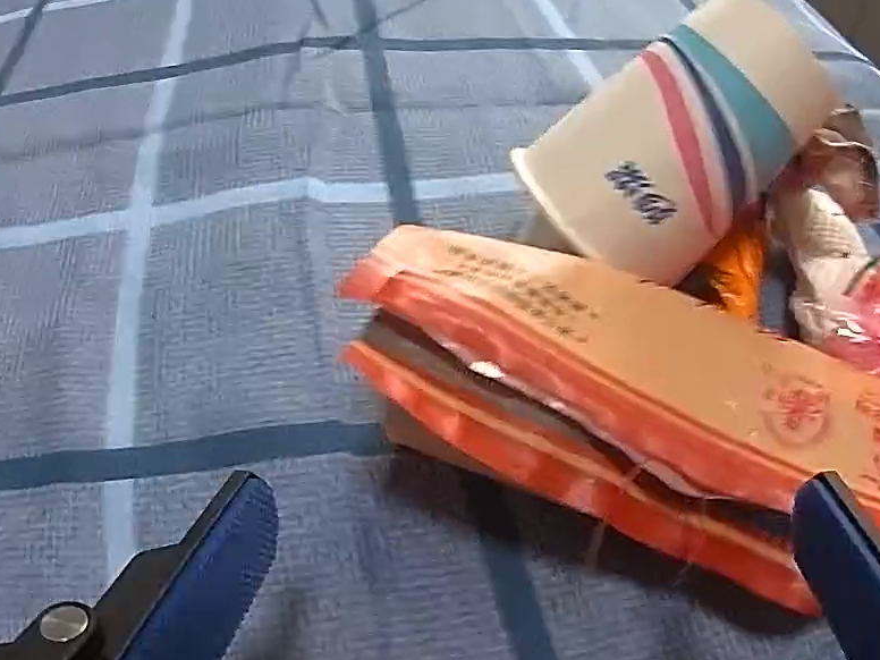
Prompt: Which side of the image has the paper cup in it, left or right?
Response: Right

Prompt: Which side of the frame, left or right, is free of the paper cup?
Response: Left

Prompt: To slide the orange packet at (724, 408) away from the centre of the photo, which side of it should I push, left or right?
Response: Left

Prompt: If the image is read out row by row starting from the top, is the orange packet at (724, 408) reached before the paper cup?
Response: No

